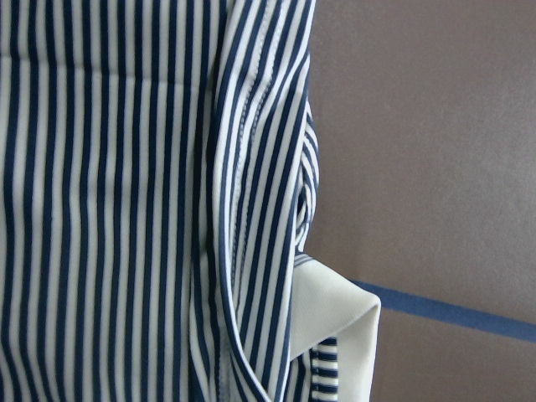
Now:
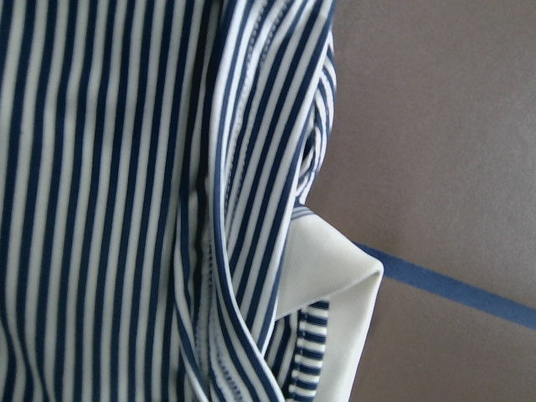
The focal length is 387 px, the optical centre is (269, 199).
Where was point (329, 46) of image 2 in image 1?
[308, 114]
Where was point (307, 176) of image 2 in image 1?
[303, 227]
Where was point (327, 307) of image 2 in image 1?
[335, 343]
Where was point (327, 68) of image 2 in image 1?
[309, 132]
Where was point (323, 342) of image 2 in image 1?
[336, 376]
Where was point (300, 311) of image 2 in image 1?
[311, 349]
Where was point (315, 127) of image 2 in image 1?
[304, 184]
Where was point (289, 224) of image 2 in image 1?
[292, 272]
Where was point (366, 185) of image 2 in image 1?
[355, 227]
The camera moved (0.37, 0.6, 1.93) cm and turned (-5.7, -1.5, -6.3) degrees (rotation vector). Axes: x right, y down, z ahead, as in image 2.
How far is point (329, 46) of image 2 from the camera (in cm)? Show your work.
Match in image 1: (308, 114)
Lens distortion: small
Without the rotation = (308, 114) rotated by (5.7, 1.5, 6.3) degrees = (331, 78)
Disparity in y = 78 − 46 = 32 px
Pixels from centre = 78 − 199 = -121 px
Depth = (focal length × move down − pixels from centre × move ahead) ÷ disparity = (387 × 0.6 − (-121) × 1.93) ÷ 32 = (232.2 − (-233.53)) ÷ 32 = 465.73 ÷ 32 = 14.6 cm
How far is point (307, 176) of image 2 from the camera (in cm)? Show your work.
Match in image 1: (303, 227)
Lens distortion: small
Without the rotation = (303, 227) rotated by (5.7, 1.5, 6.3) degrees = (312, 193)
Disparity in y = 193 − 176 = 17 px
Pixels from centre = 193 − 199 = -6 px
Depth = (focal length × move down − pixels from centre × move ahead) ÷ disparity = (387 × 0.6 − (-6) × 1.93) ÷ 17 = (232.2 − (-11.58)) ÷ 17 = 243.78 ÷ 17 = 14.3 cm
